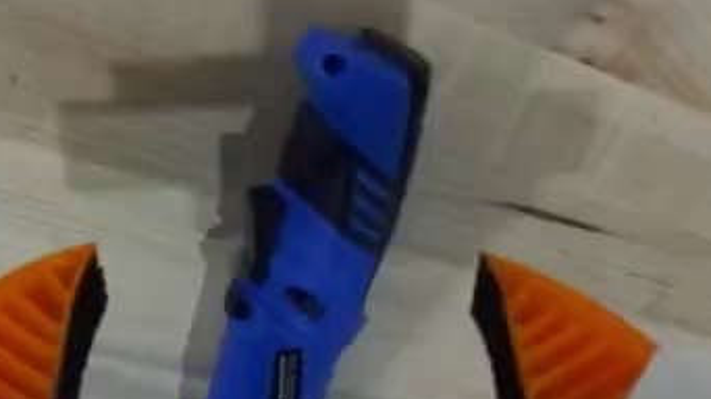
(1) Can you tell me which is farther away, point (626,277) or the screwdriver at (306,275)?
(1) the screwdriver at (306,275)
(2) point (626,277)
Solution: (2)
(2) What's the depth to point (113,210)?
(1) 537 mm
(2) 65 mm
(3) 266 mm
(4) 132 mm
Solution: (3)
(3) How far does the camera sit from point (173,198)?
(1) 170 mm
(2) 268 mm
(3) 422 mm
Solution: (2)
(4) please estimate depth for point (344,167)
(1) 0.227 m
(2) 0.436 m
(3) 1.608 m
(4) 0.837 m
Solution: (1)
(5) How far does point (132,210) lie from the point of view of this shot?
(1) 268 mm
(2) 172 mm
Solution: (1)
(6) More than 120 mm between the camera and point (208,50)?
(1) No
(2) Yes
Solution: (2)
